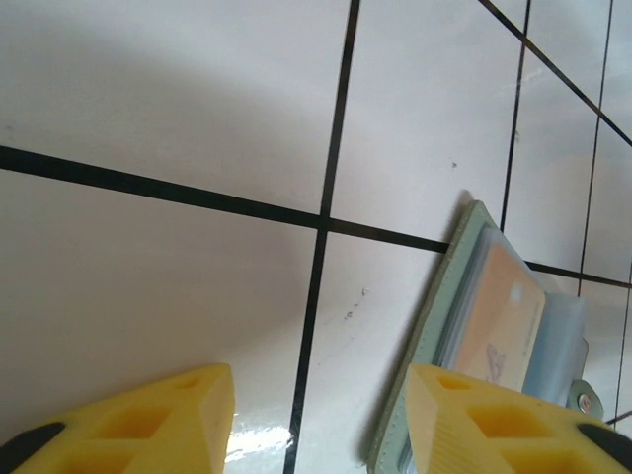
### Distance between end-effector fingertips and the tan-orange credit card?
0.09 m

